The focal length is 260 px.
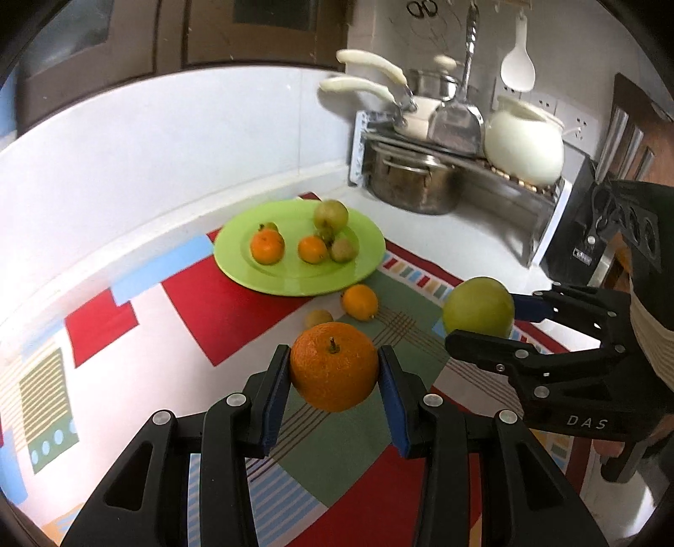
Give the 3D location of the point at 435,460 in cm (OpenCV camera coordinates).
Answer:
(2.5, 4.3, 4.9)

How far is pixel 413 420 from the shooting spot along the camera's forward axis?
0.224 feet

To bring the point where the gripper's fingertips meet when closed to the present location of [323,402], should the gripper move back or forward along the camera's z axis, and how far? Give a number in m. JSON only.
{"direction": "back", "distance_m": 0.031}

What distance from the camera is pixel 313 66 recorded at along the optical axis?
378 mm

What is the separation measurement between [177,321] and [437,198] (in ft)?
1.48

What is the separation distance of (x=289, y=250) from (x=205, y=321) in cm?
14.3

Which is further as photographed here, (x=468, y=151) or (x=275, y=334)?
(x=468, y=151)

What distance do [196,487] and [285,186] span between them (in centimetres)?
42.6

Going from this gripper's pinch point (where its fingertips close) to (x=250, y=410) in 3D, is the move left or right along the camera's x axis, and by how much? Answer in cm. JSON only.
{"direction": "left", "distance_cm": 2.7}

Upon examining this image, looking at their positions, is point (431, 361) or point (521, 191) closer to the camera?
point (431, 361)

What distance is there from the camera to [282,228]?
365 mm

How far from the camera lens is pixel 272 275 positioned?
28.6 cm

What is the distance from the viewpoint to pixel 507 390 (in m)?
0.20

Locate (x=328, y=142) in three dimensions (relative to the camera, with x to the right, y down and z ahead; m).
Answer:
(-0.011, -0.278, 0.447)

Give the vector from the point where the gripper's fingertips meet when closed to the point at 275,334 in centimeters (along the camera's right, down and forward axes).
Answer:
(-5.5, 1.2, 10.6)

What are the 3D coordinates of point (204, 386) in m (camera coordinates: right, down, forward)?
(-0.110, 0.086, 0.188)

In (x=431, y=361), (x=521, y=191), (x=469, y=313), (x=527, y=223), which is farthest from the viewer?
(x=527, y=223)

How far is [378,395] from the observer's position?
196 millimetres

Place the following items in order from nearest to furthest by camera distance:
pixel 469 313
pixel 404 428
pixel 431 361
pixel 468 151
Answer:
pixel 404 428
pixel 469 313
pixel 431 361
pixel 468 151

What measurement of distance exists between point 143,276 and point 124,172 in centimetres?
13.7

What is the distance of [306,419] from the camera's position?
17.8 cm

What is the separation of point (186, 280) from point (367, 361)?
265mm

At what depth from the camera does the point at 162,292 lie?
262 millimetres

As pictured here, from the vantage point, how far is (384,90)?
13.75 inches

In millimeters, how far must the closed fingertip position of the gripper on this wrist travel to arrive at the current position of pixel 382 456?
101

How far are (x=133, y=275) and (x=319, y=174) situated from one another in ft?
1.19

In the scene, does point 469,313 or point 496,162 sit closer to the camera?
point 469,313
